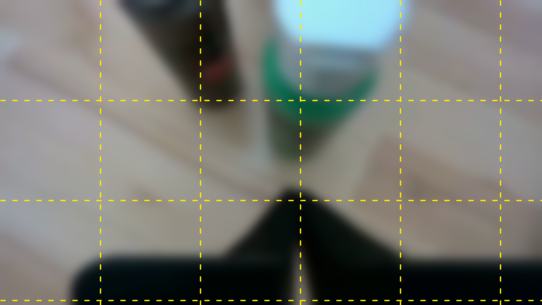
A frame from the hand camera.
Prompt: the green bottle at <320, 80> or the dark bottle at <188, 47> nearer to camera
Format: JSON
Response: {"result": "green bottle"}

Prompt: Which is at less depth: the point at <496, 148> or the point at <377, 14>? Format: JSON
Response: {"result": "point at <377, 14>"}

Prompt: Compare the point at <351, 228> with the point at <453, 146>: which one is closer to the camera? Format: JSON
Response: {"result": "point at <351, 228>"}

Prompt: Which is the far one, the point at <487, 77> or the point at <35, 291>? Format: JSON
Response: {"result": "point at <487, 77>"}

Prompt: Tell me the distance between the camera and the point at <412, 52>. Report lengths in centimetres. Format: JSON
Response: {"result_cm": 16.4}

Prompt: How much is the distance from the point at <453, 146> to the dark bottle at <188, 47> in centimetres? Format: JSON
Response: {"result_cm": 14.5}

